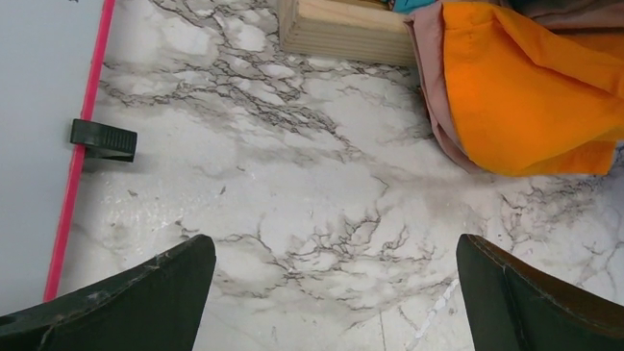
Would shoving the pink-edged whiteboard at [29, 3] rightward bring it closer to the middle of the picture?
yes

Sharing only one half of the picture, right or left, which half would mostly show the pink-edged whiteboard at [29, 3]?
left

